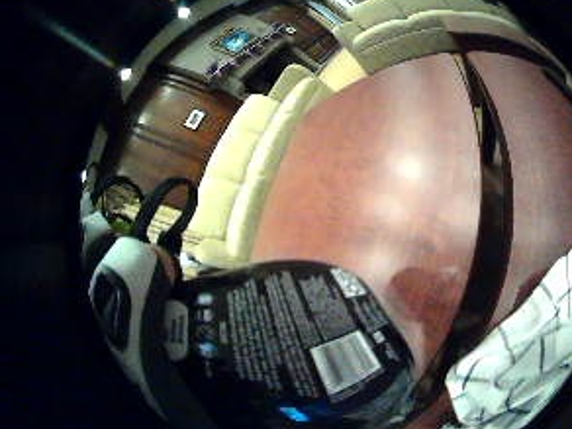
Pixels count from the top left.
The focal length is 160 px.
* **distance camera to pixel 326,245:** 24 cm
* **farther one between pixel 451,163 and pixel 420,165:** Pixel 420,165
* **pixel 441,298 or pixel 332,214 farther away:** Pixel 332,214
